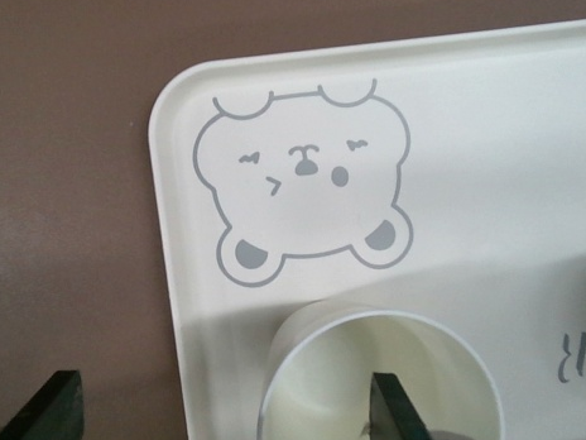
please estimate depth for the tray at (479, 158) 24.4cm
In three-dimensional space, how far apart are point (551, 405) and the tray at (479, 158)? 12.5cm
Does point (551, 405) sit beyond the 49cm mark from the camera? No
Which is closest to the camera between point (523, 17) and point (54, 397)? Point (54, 397)
